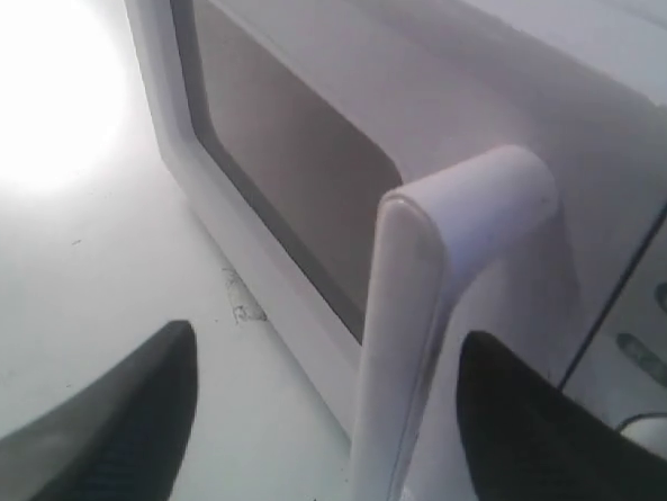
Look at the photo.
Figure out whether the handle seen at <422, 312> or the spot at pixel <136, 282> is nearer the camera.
handle seen at <422, 312>
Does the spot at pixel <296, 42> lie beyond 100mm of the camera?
Yes
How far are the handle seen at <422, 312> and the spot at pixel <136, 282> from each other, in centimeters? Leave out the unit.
32.2
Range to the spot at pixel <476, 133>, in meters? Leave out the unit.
0.118
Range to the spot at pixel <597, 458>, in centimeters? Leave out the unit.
7.4
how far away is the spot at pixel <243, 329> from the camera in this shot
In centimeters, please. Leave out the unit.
35.8
